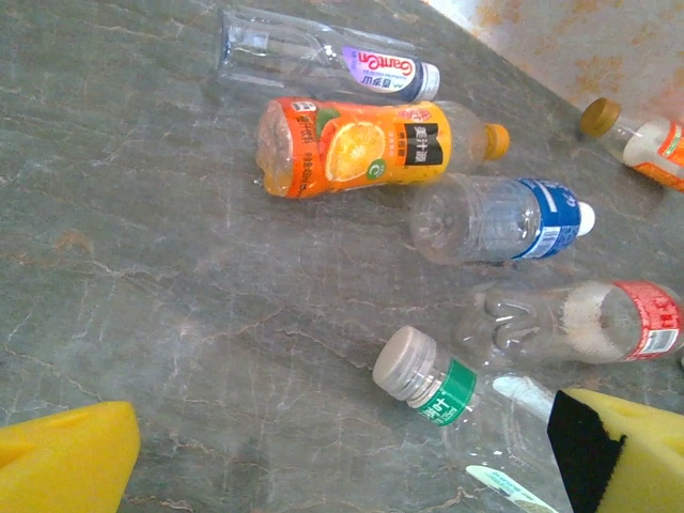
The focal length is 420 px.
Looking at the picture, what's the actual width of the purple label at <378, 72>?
About 0.027 metres.
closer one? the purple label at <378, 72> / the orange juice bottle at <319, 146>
The orange juice bottle.
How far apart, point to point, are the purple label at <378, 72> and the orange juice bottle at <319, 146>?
About 0.108 metres.
